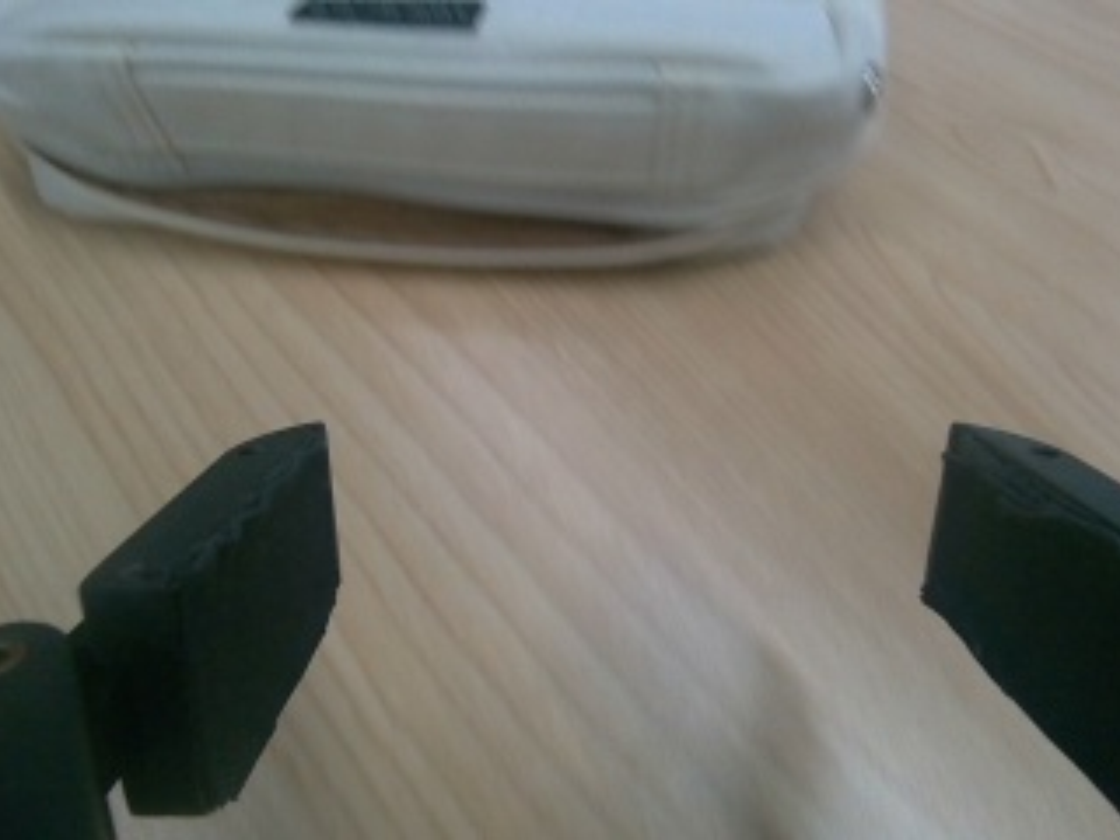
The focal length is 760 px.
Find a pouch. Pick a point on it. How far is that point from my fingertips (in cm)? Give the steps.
Where the fingertips would meet: pixel (625, 463), depth ≈ 11.2 cm
Pouch: pixel (425, 106), depth ≈ 16.3 cm
Forward = object depth - fingertip depth = 16.3 - 11.2 = 5.1 cm
Right of the fingertips ≈ -3.9 cm
Down from the fingertips ≈ -7.3 cm
Total distance = √(forward² + right² + down²) = √(5.1² + (-3.9)² + (-7.3)²) = 9.7 cm
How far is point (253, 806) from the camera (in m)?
0.13
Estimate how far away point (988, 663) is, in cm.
8.6
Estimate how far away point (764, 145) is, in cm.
16.3
